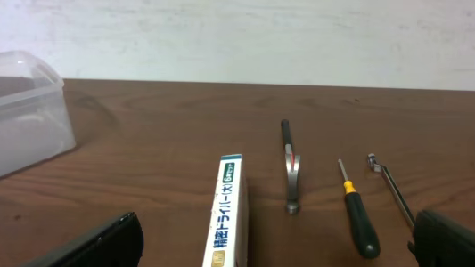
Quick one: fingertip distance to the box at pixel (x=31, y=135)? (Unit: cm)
The gap is 38.5 centimetres.
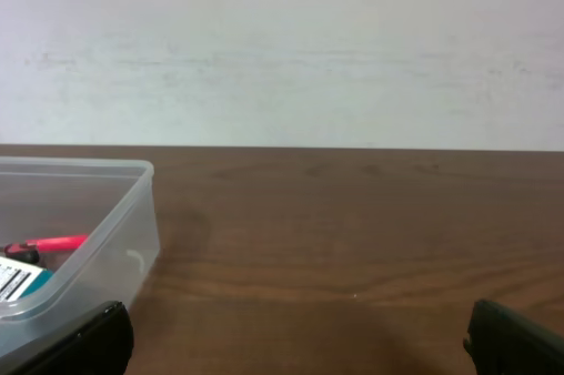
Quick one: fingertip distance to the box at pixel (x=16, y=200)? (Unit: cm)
The gap is 40.5 centimetres.
